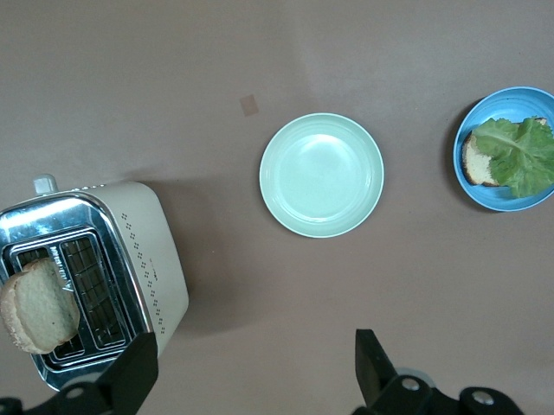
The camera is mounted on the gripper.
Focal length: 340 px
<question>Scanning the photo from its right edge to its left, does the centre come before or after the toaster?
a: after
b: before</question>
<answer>b</answer>
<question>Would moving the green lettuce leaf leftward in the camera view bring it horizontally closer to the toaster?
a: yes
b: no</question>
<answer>a</answer>
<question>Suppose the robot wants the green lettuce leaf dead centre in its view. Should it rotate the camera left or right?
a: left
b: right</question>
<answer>b</answer>
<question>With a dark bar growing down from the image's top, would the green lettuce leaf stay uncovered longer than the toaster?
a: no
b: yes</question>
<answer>a</answer>
